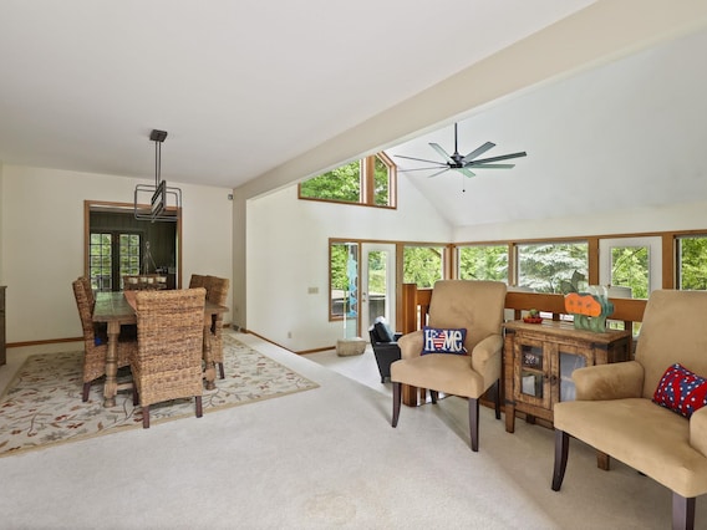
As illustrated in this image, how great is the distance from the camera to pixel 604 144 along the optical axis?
16.7ft

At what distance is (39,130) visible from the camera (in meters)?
3.80

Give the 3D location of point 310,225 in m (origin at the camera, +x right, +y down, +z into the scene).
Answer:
(-0.75, -0.69, 7.05)

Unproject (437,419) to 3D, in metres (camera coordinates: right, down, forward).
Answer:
(0.61, 1.12, 2.90)

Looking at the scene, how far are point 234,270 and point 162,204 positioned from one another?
2991mm

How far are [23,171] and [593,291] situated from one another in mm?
6531

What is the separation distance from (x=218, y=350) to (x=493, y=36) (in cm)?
333

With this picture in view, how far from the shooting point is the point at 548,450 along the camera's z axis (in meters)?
2.41

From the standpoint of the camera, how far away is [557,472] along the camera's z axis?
200cm

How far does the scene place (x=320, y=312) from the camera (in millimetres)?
7250

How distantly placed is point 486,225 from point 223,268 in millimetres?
5095

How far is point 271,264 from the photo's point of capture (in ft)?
21.6

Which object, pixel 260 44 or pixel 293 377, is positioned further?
pixel 293 377

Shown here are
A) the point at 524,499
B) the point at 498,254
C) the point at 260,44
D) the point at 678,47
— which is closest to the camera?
the point at 524,499

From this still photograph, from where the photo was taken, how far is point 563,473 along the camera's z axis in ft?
6.50

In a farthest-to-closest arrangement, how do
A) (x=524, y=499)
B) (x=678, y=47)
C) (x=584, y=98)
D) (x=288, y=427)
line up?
(x=584, y=98) → (x=678, y=47) → (x=288, y=427) → (x=524, y=499)

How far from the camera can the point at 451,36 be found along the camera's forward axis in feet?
7.39

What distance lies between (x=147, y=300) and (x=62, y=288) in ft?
12.7

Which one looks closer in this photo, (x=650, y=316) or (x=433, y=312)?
(x=650, y=316)

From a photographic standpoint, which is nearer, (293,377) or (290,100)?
(290,100)

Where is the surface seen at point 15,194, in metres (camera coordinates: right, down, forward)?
(-4.35, -0.90, 5.18)

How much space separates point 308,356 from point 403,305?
4.03m

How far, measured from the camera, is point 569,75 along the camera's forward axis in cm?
210
